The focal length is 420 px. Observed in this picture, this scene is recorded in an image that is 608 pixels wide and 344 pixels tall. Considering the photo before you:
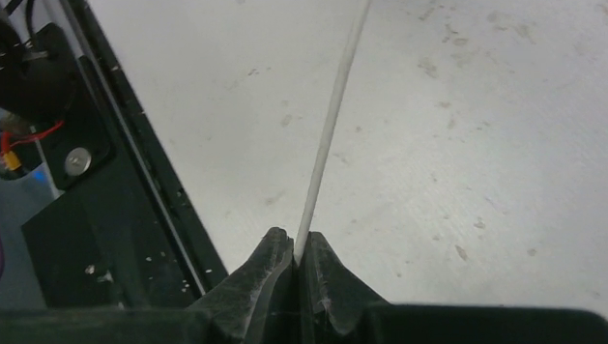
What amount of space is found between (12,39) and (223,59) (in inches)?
6.86

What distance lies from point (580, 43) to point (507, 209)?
0.14m

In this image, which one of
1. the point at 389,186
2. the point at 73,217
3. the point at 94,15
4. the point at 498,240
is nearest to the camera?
the point at 498,240

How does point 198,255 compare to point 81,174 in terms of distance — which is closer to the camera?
point 198,255

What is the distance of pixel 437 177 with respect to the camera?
0.31 meters

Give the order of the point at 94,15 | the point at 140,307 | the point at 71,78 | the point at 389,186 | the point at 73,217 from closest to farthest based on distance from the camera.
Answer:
the point at 389,186, the point at 140,307, the point at 73,217, the point at 71,78, the point at 94,15

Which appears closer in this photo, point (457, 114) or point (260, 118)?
point (457, 114)

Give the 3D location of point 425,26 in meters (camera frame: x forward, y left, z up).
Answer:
(0.350, -0.101, 0.120)

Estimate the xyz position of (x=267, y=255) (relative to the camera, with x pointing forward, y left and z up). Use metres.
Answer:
(0.112, 0.010, -0.022)

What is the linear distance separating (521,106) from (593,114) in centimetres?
4.7

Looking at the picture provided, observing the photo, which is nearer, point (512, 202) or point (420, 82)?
point (512, 202)

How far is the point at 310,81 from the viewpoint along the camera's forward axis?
36.7cm

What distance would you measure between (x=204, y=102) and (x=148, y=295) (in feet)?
0.58

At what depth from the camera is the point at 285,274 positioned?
104mm

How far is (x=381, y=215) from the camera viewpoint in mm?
315

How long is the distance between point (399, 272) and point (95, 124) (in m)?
0.32

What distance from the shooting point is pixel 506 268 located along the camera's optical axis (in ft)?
0.92

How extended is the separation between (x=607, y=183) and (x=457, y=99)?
4.55 inches

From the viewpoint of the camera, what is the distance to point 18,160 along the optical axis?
427 mm

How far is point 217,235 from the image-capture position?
0.35 metres

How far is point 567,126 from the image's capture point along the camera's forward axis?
296 mm

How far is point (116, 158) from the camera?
1.319 ft

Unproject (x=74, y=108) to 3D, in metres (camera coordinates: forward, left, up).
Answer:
(0.426, 0.233, 0.064)
